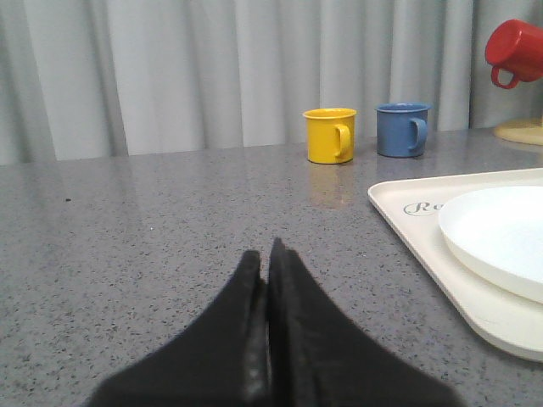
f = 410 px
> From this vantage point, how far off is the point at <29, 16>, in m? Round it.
0.64 m
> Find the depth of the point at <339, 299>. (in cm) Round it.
28 cm
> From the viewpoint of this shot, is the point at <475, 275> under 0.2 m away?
no
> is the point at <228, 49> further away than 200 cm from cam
no
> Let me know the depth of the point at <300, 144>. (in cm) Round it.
72 cm
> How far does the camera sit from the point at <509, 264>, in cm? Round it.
30 cm
